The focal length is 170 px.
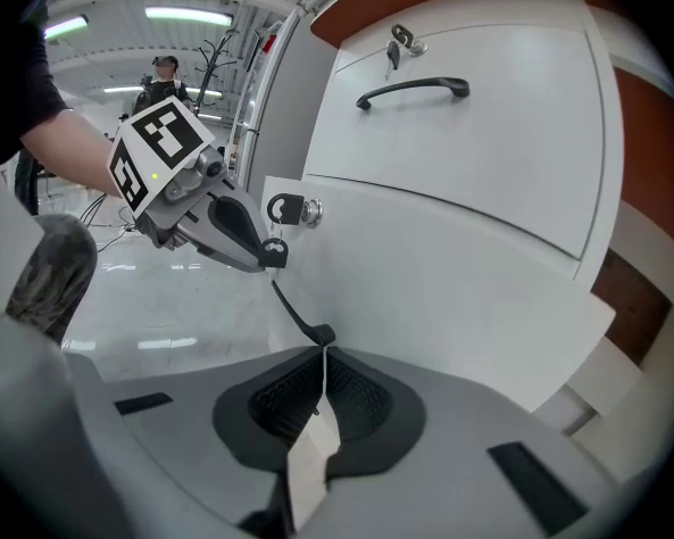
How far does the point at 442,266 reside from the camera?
11.0 cm

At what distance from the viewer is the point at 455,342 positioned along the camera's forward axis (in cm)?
10.3

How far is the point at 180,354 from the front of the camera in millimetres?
340

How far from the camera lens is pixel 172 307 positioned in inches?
17.72

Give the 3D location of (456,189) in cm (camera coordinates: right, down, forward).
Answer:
(8.1, -5.3, 9.7)

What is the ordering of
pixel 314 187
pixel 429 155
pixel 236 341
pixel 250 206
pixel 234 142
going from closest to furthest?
1. pixel 429 155
2. pixel 250 206
3. pixel 314 187
4. pixel 236 341
5. pixel 234 142

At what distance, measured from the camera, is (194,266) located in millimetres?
689

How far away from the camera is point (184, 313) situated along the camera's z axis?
45.8 cm

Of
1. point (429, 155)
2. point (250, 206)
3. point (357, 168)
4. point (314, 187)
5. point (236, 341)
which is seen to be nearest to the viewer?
point (429, 155)

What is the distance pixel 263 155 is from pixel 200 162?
2.957ft

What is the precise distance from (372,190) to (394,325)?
0.12 m

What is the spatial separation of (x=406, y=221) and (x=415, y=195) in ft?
0.07

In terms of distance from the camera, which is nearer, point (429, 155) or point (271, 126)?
point (429, 155)

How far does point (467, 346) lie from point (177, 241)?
281 mm

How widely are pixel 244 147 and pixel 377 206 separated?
97.9 cm

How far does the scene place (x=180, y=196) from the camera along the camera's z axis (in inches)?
4.32

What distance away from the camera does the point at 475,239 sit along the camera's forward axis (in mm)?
92

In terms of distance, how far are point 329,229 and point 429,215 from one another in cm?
11.7

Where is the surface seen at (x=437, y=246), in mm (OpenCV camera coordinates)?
(70, -16, 112)

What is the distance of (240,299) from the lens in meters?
0.62

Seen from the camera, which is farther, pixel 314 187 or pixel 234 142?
pixel 234 142

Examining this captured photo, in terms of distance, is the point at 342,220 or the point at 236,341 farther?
the point at 236,341

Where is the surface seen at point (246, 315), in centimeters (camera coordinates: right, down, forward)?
(-32.6, 16.9, 56.5)
